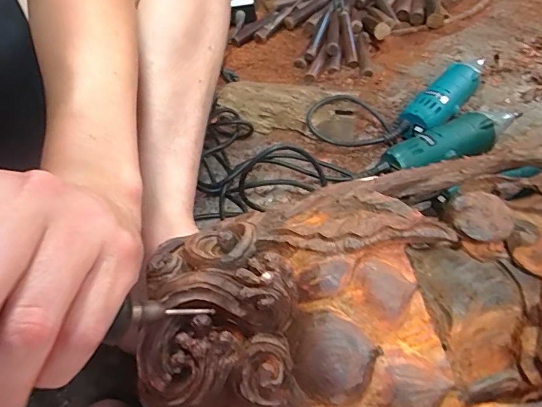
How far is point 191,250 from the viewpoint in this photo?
0.241 m

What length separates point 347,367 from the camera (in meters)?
0.186

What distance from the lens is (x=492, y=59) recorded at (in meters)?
0.677

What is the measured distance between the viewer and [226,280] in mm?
226

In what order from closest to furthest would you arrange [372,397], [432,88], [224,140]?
1. [372,397]
2. [432,88]
3. [224,140]

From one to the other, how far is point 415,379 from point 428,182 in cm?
12.9

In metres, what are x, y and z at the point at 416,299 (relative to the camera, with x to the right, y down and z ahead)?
(0.072, 0.048, 0.203)

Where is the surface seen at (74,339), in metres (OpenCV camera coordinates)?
(-0.067, 0.046, 0.143)

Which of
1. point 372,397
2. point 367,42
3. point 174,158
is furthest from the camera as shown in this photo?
point 367,42

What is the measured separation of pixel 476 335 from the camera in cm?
24.5

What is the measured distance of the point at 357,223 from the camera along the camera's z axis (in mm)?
214

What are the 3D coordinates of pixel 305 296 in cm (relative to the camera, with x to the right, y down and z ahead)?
(1.8, 4.7, 20.7)

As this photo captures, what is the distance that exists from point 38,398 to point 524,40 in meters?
0.886

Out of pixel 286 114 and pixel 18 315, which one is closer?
pixel 18 315

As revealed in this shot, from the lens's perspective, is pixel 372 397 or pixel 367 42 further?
pixel 367 42

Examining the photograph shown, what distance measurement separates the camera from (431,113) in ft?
1.744

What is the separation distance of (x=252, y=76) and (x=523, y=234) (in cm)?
57.9

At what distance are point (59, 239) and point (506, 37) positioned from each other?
0.836 metres

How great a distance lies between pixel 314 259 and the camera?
21.2cm

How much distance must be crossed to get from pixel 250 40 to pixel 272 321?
0.694 metres

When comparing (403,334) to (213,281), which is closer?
(403,334)

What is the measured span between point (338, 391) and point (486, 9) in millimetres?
849

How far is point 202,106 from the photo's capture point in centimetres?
40.7
